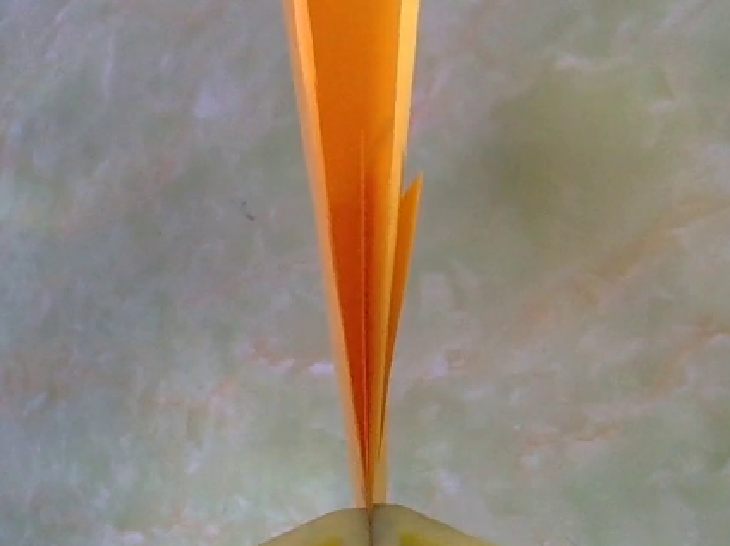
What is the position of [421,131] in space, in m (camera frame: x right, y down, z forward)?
(0.021, -0.053, 0.251)

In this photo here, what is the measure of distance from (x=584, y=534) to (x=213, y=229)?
8.17 inches

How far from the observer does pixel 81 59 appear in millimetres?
412

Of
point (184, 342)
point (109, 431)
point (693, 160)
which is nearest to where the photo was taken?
point (693, 160)

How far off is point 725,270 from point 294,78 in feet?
0.623

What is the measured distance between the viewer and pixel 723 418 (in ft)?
0.594

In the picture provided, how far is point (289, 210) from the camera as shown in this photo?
0.948 feet

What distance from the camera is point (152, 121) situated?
1.176 ft

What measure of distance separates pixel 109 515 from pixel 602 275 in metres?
0.282

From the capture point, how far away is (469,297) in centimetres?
23.2

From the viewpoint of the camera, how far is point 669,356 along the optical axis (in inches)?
7.53

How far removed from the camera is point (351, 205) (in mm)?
96

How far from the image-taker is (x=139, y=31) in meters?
0.374

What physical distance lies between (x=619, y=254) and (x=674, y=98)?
4.8 cm

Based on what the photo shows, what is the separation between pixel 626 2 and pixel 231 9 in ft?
0.637

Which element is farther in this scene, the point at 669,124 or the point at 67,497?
the point at 67,497

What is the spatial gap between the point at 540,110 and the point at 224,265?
16.0cm

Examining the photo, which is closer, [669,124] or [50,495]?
[669,124]

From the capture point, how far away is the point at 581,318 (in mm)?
208

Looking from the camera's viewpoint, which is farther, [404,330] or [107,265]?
[107,265]

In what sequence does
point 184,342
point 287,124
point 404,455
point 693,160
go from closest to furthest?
point 693,160
point 404,455
point 287,124
point 184,342

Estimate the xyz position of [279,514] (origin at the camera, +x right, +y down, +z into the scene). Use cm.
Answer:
(-3.6, 10.0, 27.5)

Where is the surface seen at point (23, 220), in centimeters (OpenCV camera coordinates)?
(-22.6, -3.5, 43.8)
